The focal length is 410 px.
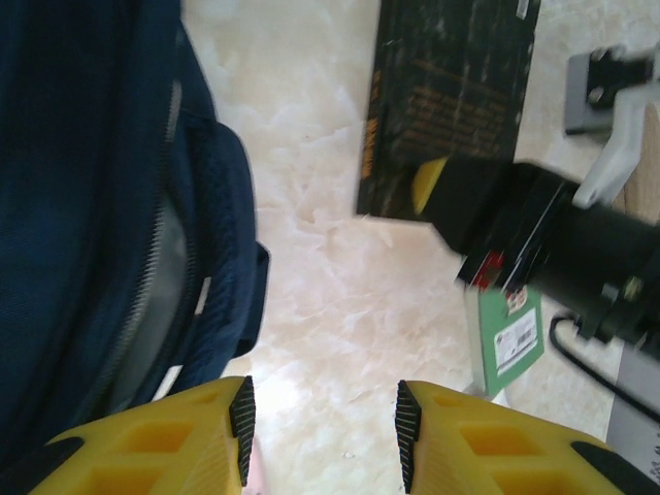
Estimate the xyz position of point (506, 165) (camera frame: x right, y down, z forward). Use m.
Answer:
(0.097, -0.045, 0.213)

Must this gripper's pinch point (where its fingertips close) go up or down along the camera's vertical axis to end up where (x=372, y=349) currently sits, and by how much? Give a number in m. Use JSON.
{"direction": "down", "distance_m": 0.038}

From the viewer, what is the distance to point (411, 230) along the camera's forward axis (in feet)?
1.00

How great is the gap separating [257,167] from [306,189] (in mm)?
35

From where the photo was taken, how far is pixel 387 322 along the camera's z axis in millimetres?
305

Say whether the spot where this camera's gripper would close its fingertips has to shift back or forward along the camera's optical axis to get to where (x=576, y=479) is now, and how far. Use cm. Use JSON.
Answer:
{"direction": "back", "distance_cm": 3.8}

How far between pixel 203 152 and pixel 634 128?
0.19 m

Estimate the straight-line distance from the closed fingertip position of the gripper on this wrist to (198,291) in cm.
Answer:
8.0

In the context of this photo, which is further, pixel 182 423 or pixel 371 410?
pixel 371 410

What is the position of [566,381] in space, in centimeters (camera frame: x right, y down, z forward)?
(29.6, 15.8, 48.8)

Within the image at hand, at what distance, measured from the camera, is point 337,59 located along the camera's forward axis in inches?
9.72

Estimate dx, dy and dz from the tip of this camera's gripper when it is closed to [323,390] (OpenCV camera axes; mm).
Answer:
(-1, 62, 188)

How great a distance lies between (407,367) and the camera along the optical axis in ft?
1.07

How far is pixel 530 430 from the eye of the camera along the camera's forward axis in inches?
2.66

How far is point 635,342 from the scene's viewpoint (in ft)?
0.58

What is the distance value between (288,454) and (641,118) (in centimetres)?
27.8

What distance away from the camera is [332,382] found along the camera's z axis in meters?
0.28

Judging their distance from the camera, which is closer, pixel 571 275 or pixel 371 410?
pixel 571 275

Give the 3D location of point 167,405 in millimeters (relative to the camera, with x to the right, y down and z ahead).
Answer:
(-29, 29, 75)

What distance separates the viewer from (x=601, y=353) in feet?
1.75

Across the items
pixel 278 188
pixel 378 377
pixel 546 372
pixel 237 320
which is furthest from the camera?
pixel 546 372

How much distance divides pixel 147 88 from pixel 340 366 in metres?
0.22

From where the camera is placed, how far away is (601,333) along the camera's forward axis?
0.621ft

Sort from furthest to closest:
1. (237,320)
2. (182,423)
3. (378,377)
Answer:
1. (378,377)
2. (237,320)
3. (182,423)

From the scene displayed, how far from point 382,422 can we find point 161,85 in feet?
0.94

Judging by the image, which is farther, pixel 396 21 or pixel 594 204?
pixel 396 21
